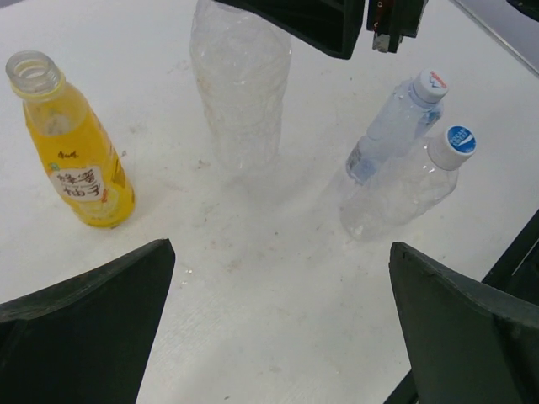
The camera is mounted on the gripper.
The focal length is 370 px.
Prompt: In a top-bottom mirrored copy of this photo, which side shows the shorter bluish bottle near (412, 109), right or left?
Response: right

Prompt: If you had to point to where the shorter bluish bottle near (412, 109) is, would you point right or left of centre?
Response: right

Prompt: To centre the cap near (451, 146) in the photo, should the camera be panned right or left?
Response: right

